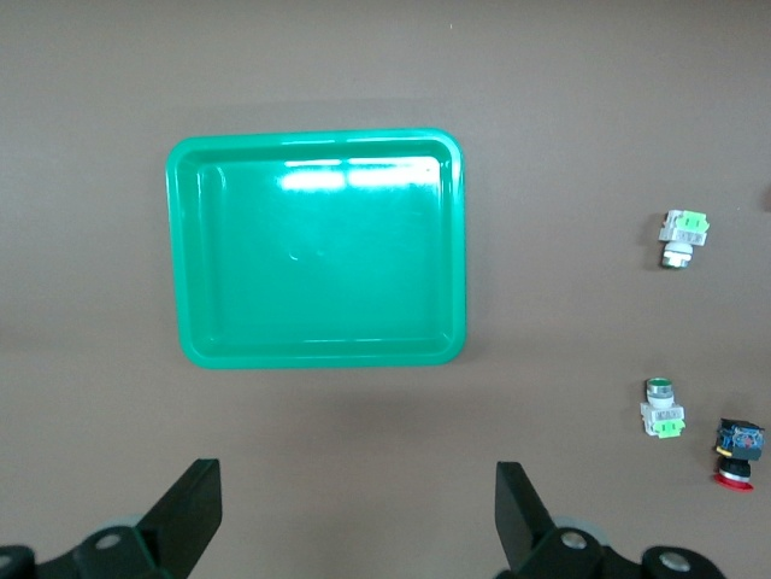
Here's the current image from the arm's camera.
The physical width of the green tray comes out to 33 cm.
